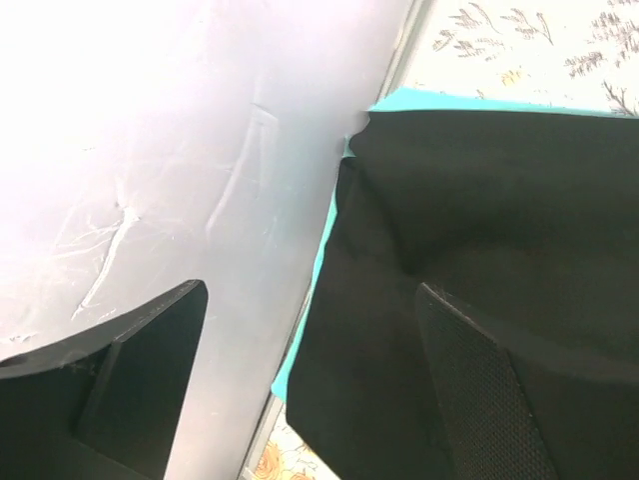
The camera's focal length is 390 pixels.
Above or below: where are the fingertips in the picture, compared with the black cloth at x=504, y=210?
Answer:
The fingertips appear below the black cloth at x=504, y=210 in the picture.
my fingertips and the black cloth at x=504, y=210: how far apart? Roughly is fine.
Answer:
Straight-line range from the fingertips to the black cloth: 12 cm.
